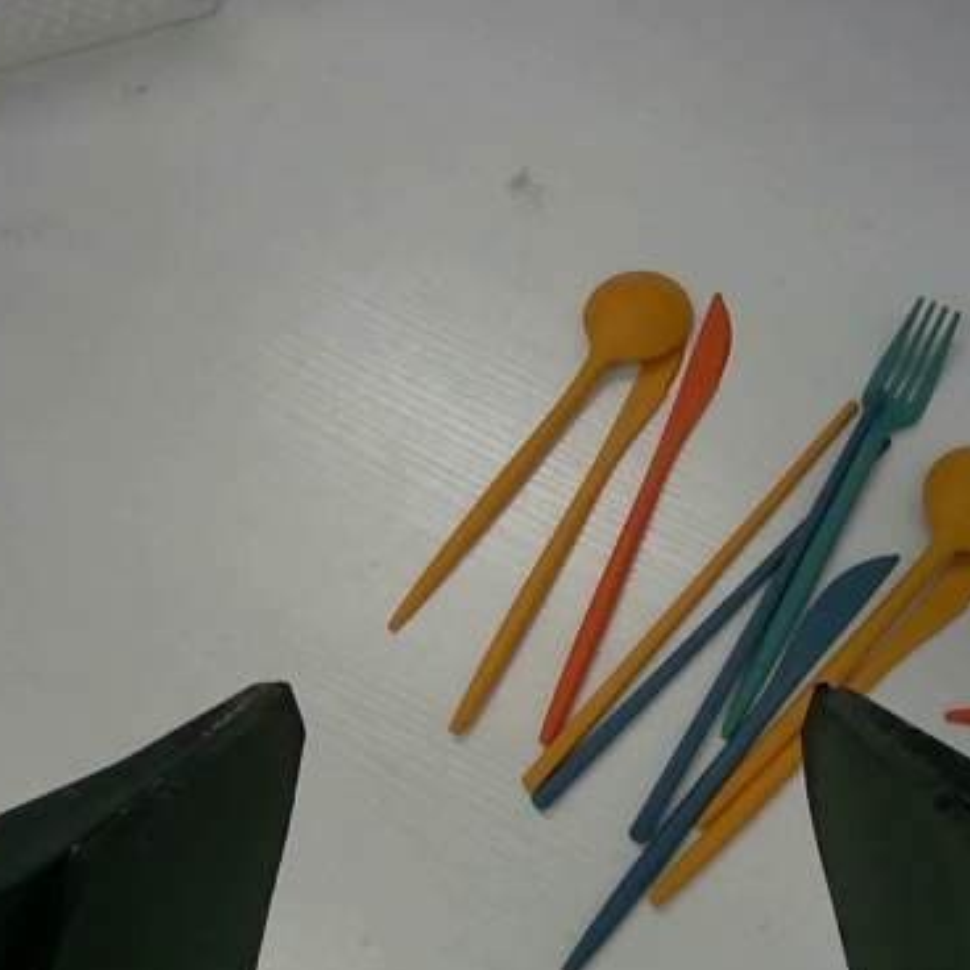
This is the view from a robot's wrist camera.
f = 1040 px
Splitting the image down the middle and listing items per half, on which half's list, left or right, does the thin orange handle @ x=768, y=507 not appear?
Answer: left
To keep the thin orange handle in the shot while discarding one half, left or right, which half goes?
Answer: left
